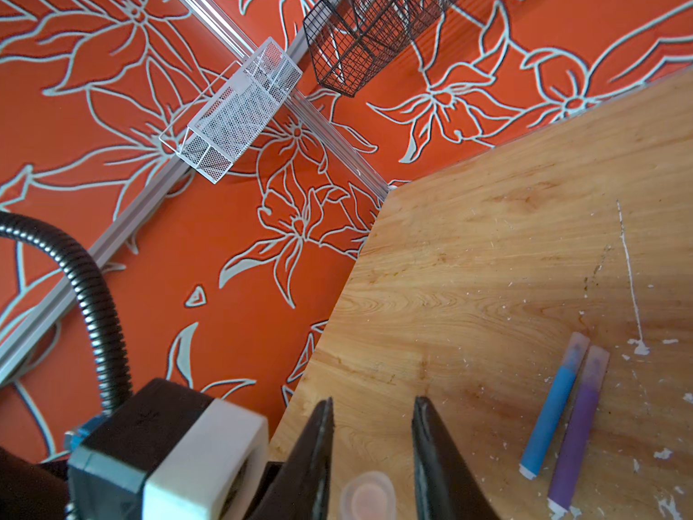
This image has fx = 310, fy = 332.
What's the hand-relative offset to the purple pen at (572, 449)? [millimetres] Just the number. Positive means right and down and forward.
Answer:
169, 175, 91
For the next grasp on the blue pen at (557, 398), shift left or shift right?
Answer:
right
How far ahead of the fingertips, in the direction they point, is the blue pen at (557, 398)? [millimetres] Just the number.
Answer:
127
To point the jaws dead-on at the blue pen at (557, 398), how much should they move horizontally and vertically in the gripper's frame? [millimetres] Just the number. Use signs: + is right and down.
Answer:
174, 164
